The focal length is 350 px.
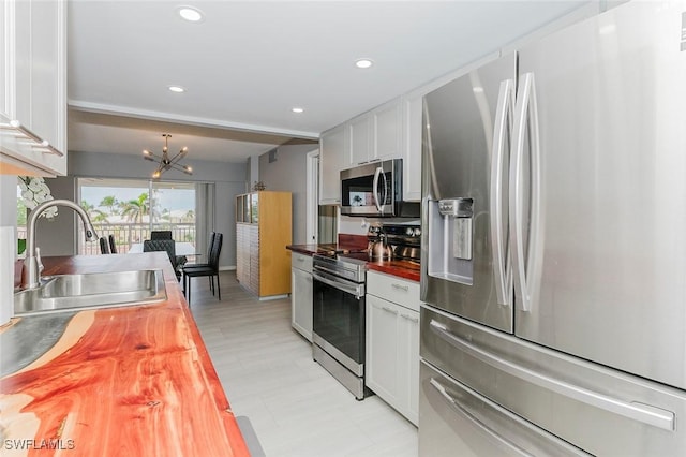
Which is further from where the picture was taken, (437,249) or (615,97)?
(437,249)

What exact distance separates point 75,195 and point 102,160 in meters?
0.85

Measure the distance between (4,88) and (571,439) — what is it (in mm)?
1722

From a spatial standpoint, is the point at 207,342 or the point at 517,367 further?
the point at 207,342

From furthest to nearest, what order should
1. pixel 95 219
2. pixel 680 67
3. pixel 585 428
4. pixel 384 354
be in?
pixel 95 219
pixel 384 354
pixel 585 428
pixel 680 67

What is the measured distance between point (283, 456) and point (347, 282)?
1169mm

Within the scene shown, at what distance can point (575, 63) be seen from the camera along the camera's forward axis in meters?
1.10

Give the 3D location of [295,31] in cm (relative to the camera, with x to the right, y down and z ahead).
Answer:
(-25, -103, 184)

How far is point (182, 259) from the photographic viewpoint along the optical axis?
5461 millimetres

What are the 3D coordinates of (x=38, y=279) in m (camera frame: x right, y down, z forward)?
(-1.34, 0.22, 1.54)

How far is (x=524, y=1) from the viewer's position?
1.59 meters

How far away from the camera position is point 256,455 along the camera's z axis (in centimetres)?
150

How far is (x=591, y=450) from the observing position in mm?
1062

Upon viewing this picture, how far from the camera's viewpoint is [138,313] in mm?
1307

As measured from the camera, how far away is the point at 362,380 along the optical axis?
8.33 feet

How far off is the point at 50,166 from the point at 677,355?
1812mm

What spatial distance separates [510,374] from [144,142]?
20.7 ft

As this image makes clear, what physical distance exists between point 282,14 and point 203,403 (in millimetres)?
1692

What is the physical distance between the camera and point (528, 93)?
1205mm

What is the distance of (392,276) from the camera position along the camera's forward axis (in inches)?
88.6

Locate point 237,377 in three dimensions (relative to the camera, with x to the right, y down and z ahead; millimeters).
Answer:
(-865, 1216, 2871)

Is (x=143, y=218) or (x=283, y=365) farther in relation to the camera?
(x=143, y=218)

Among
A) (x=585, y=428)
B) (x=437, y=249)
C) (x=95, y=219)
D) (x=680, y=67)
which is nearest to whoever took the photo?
(x=680, y=67)
